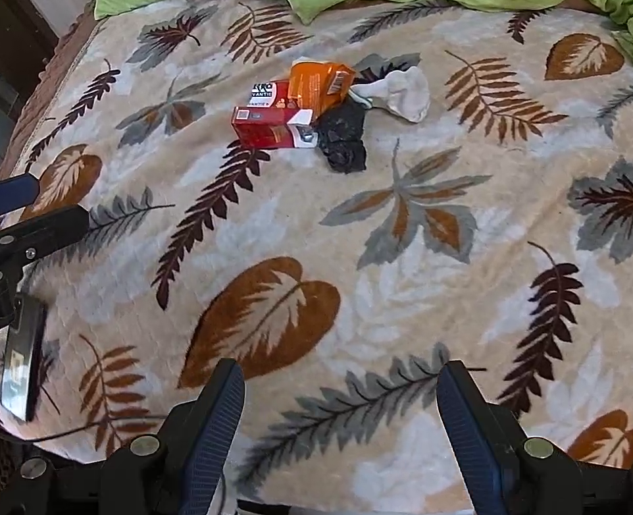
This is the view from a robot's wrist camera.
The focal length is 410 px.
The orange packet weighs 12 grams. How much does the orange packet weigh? 12 grams
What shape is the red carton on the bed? Rectangular box
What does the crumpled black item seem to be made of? Thin plastic
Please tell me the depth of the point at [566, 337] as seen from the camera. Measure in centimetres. About 32.8 cm
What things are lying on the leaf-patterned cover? Red box, orange packet, crumpled black item, crumpled white item, phone-like device
